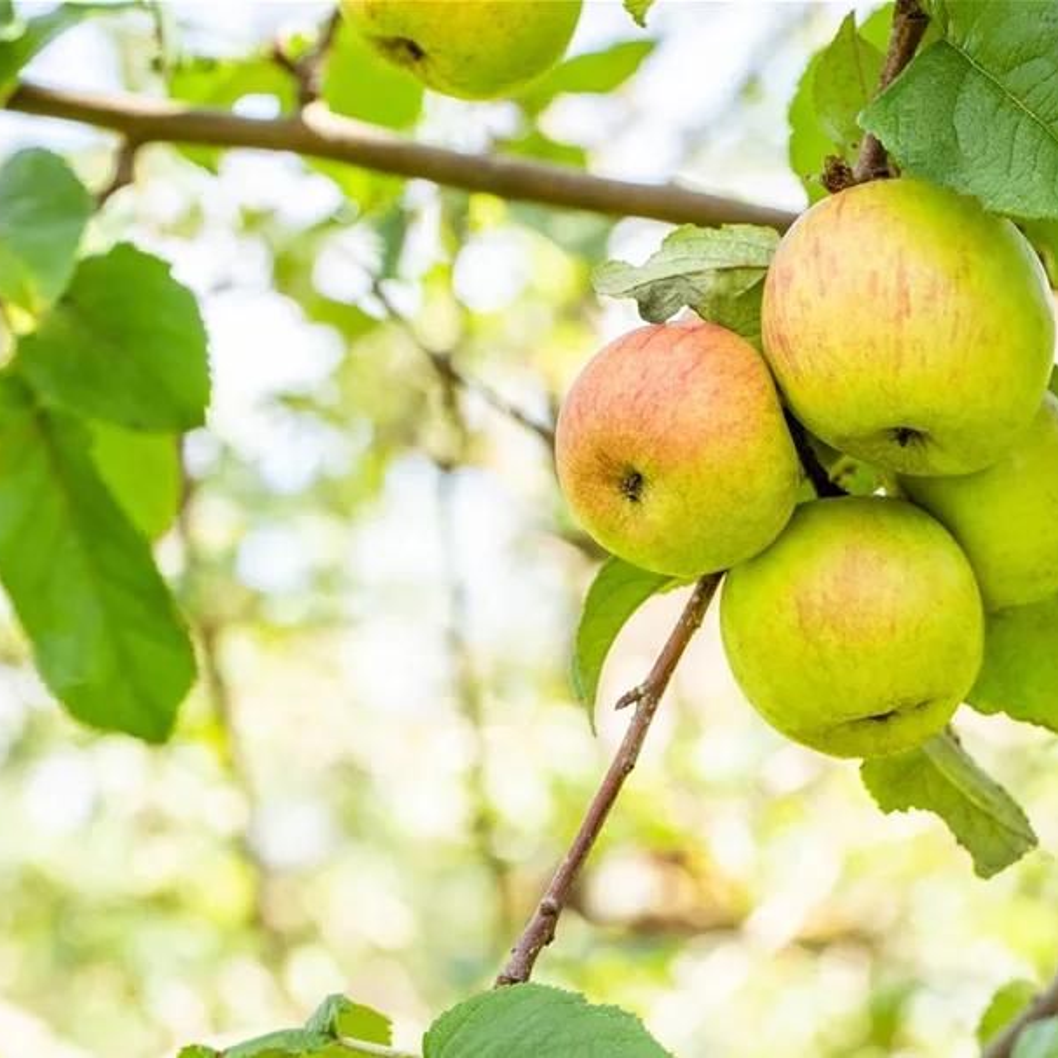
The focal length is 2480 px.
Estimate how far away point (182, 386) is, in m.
0.764
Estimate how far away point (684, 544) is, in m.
0.531
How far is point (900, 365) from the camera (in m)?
0.512
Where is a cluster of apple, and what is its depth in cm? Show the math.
Position in the image: (881, 394)
Edges: (760, 713), (949, 196)
Span in pixels = sqrt((949 - 760)^2 + (713 - 196)^2) = 550 px
Physical span: about 11.8 cm
Depth = focal length * physical span / span in pixels = 2480 * 11.8 / 550 = 53.2 cm
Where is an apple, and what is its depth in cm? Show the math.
Position in the image: (908, 326)
Edges: (804, 215), (1017, 441)
Span in pixels = sqrt((1017 - 804)^2 + (441 - 215)^2) = 311 px
Physical span: about 6.5 cm
Depth = focal length * physical span / span in pixels = 2480 * 6.5 / 311 = 51.8 cm
